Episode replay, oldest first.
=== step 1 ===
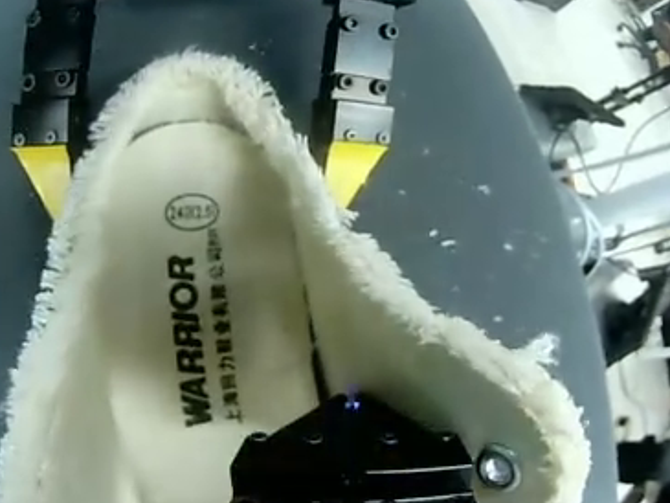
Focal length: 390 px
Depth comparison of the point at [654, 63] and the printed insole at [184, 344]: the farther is the point at [654, 63].
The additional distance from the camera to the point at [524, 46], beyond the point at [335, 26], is 143.7 centimetres.
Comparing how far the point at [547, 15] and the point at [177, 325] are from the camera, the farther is the point at [547, 15].
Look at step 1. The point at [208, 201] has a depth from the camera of 12.1 centimetres.
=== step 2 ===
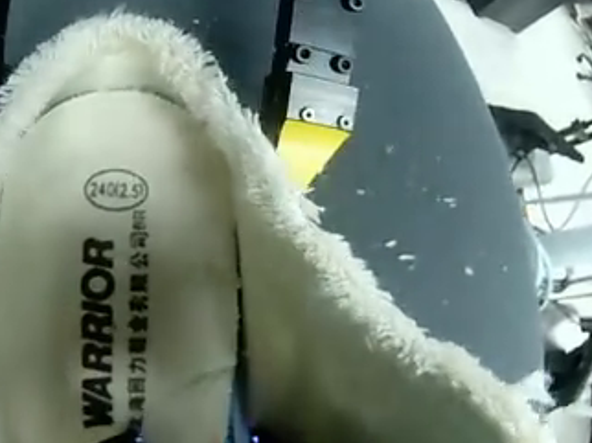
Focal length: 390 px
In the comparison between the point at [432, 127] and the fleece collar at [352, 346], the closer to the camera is the fleece collar at [352, 346].
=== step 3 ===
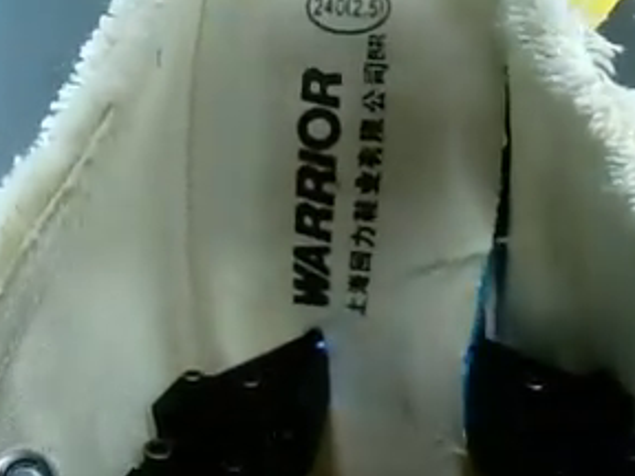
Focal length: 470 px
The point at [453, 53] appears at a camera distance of 8.8 centimetres.
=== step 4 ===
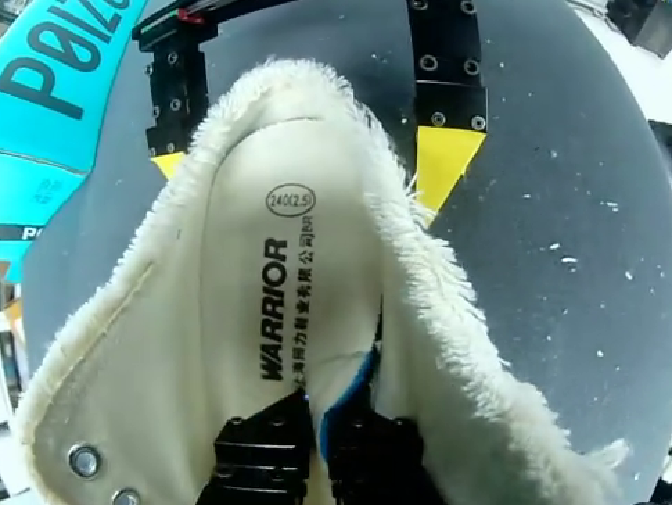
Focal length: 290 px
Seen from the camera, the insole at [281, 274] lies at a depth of 9.7 centimetres.
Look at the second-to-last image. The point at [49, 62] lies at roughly 13.8 centimetres from the camera.
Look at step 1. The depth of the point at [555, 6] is 167.1 centimetres.
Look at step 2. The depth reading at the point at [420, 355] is 6.9 centimetres.
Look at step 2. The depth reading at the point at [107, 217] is 9.8 centimetres.
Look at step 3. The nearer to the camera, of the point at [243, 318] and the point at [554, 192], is the point at [554, 192].
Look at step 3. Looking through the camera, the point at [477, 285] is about 9.7 centimetres away.
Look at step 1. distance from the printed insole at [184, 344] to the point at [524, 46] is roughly 202.3 centimetres
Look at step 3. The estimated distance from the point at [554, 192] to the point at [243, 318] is 7.5 centimetres.
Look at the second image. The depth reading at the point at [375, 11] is 19.3 centimetres.
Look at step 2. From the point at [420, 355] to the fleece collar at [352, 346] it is 1.5 centimetres.
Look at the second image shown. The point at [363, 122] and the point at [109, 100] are 10.4 centimetres apart.
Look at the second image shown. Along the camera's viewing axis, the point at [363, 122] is 16.5 centimetres out.
